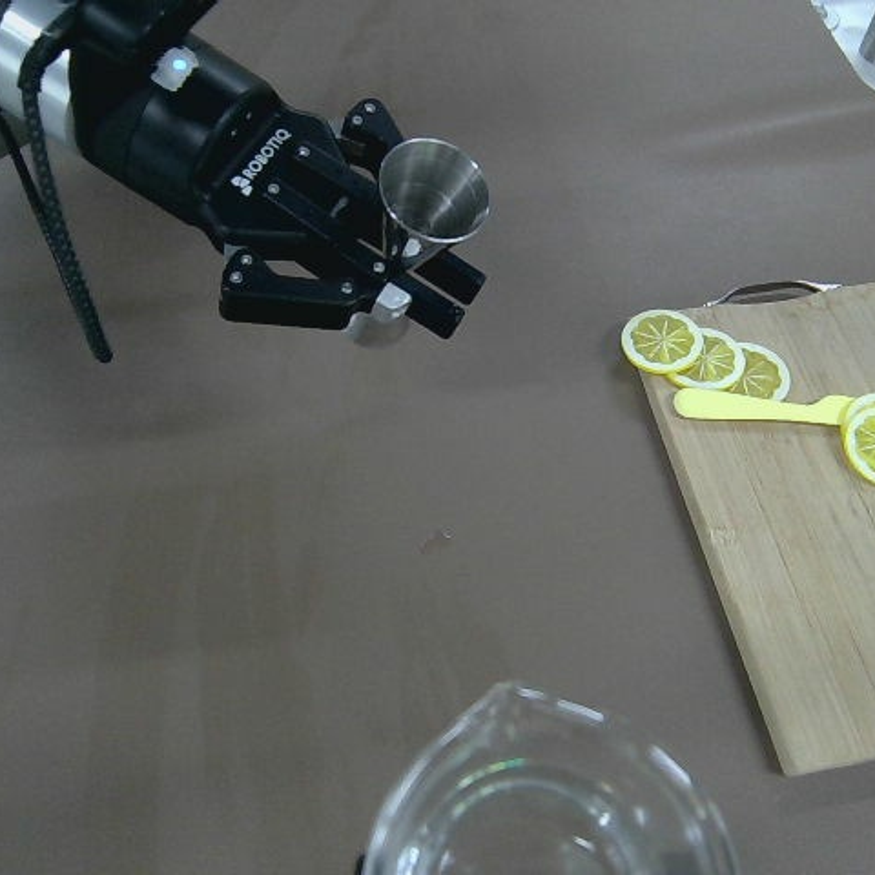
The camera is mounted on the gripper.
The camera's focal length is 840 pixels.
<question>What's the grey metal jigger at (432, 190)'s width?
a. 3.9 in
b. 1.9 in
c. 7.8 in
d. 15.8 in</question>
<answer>b. 1.9 in</answer>
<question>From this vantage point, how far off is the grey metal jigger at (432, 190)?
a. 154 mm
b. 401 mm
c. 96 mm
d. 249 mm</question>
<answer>b. 401 mm</answer>
